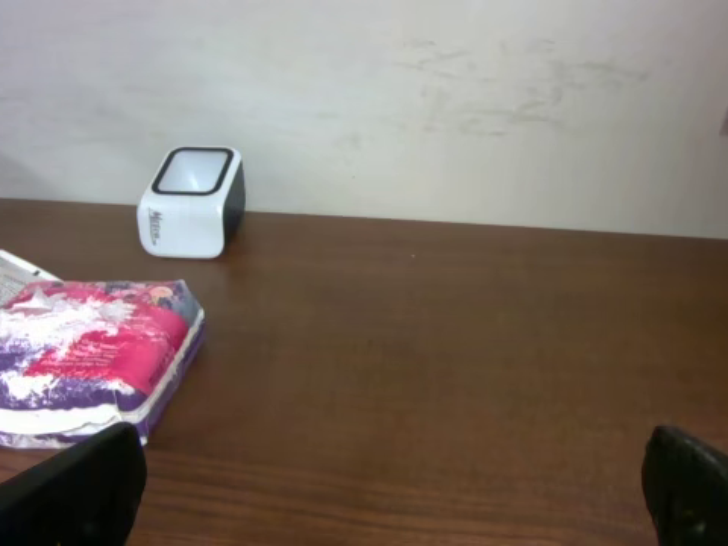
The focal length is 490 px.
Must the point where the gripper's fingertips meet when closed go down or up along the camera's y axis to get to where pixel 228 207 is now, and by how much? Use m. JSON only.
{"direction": "up", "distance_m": 0.105}

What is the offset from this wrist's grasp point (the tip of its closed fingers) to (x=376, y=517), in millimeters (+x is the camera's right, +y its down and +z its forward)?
(3, 101, 176)

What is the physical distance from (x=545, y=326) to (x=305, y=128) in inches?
14.23

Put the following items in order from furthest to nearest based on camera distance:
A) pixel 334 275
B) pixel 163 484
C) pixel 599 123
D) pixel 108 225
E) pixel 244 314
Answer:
pixel 108 225, pixel 599 123, pixel 334 275, pixel 244 314, pixel 163 484

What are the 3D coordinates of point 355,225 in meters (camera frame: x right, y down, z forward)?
(-0.009, -0.059, 0.613)

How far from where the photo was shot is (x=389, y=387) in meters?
0.361

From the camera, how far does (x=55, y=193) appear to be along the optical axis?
2.230 ft

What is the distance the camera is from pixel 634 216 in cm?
59.7

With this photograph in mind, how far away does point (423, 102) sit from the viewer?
0.565 metres

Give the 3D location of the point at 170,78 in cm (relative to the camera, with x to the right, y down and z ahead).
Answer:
(-22.7, -23.0, 58.7)

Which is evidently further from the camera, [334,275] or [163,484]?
[334,275]

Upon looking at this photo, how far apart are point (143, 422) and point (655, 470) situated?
0.287m

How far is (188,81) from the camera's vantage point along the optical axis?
0.587m

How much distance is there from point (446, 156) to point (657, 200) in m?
0.265

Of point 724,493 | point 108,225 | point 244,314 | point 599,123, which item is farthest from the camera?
point 108,225

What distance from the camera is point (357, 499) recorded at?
0.919 feet

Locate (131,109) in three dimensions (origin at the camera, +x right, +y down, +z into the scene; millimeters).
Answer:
(-284, -199, 611)

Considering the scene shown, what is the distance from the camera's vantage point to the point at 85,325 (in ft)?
1.046

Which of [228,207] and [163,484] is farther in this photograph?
[228,207]

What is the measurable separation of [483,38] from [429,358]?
35.8 centimetres

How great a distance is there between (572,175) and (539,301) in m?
0.206

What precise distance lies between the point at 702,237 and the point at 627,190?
12.2cm

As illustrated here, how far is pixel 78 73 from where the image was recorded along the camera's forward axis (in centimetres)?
59.8

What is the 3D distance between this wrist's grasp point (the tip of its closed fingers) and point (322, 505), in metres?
0.208

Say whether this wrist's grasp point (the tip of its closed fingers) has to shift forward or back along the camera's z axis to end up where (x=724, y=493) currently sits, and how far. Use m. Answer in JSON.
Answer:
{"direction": "back", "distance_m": 0.026}

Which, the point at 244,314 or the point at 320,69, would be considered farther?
the point at 320,69

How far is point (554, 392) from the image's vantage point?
1.171ft
